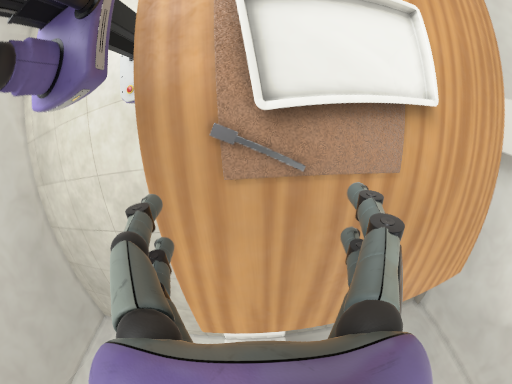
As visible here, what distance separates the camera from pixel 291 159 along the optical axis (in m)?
0.392

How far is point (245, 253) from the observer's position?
493 mm

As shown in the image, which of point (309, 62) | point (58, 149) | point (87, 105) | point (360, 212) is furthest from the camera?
point (58, 149)

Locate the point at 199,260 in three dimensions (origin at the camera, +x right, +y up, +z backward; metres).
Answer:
(-0.156, -0.189, -0.500)

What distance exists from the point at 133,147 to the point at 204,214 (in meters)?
1.021

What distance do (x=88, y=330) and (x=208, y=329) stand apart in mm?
2645

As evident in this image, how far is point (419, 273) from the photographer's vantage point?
1.929ft

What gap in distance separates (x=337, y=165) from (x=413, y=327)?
9.523 ft

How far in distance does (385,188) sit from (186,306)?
79.81 inches

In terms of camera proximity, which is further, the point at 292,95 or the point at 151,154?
the point at 151,154

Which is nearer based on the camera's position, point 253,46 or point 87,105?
point 253,46

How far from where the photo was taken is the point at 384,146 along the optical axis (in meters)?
0.389

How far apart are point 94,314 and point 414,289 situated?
3.519 meters

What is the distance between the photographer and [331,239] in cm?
48.5

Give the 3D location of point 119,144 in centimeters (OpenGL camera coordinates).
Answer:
(-94.4, 32.9, -108.9)

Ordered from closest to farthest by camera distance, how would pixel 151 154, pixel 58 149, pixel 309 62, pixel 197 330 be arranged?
pixel 309 62 → pixel 151 154 → pixel 58 149 → pixel 197 330

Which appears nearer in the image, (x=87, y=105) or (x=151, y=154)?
(x=151, y=154)

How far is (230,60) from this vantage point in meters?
0.321

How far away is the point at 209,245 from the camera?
1.579 ft

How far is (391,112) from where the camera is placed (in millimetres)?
358

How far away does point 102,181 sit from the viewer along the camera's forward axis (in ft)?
3.869

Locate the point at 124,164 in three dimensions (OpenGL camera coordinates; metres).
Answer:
(-0.923, 0.193, -1.142)

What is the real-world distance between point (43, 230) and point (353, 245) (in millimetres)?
2727
